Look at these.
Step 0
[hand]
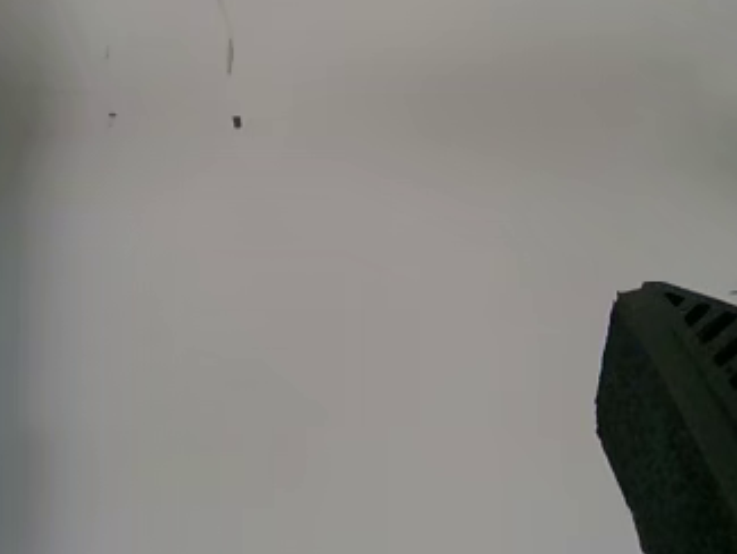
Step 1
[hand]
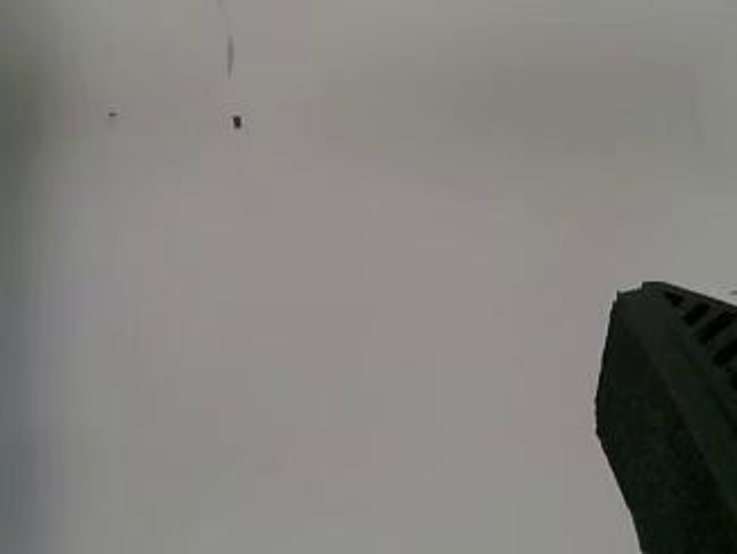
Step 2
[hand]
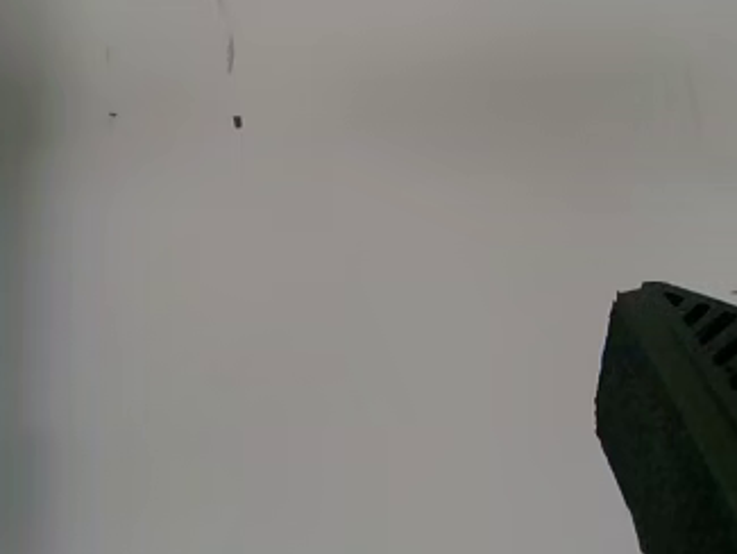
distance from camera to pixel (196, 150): 40.6 cm
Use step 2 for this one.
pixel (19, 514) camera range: 35.7 cm
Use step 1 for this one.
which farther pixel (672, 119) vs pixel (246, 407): Pixel (672, 119)
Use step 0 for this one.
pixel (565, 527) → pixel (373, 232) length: 15.3 cm
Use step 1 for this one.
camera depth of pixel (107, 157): 40.0 cm
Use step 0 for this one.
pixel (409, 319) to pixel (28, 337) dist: 16.6 cm
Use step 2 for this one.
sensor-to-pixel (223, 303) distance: 39.0 cm
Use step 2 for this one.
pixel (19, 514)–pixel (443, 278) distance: 20.5 cm
